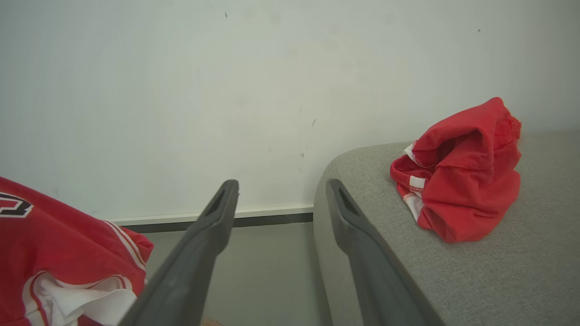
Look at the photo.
The depth of the surface at (297, 285) is 0.56 m.
The depth of the surface at (508, 115) is 0.22 m.
The depth of the surface at (179, 50) is 0.46 m.
The depth of the surface at (343, 43) is 0.46 m.
The depth of the surface at (497, 73) is 0.51 m.
